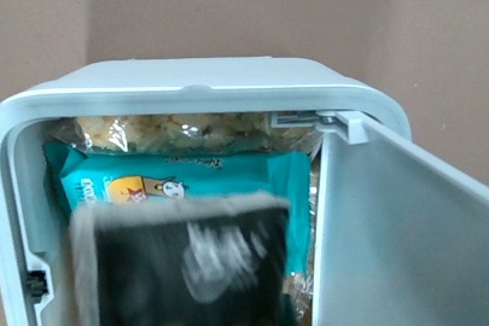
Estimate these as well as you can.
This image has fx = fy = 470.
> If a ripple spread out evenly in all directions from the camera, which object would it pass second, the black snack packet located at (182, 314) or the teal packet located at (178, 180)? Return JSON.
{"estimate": "the teal packet"}
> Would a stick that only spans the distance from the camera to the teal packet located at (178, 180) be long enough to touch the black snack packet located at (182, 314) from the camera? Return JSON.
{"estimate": "yes"}
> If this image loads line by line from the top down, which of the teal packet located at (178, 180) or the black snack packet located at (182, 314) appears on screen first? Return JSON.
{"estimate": "the teal packet"}
